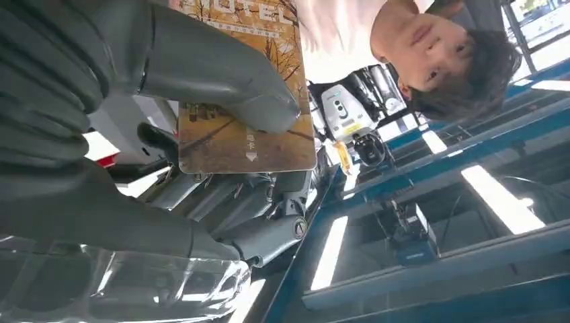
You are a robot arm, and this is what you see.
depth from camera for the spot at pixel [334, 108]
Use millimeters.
That's 1956 millimeters.
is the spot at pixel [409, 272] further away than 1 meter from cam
Yes.
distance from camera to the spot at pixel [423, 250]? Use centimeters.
I'd say 205.9 centimeters.
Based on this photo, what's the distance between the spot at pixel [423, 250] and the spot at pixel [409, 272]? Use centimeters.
Estimated: 29.8 centimeters.
